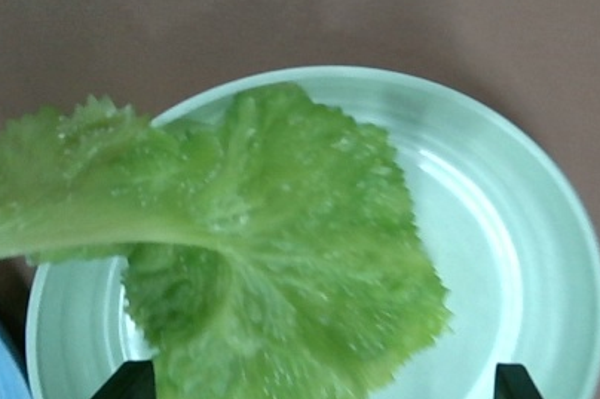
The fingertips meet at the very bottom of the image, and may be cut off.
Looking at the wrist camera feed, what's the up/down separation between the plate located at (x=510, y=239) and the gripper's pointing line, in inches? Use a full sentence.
In the wrist view, the vertical jog that puts the tool tip in line with the plate located at (x=510, y=239) is 1.4 inches up.
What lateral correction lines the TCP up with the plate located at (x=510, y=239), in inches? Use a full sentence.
Seen from the wrist camera, the plate located at (x=510, y=239) is offset from the fingertips by 2.6 inches right.
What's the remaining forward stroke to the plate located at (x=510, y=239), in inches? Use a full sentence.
Along where the gripper points, the separation between its tips and the plate located at (x=510, y=239) is 2.0 inches.
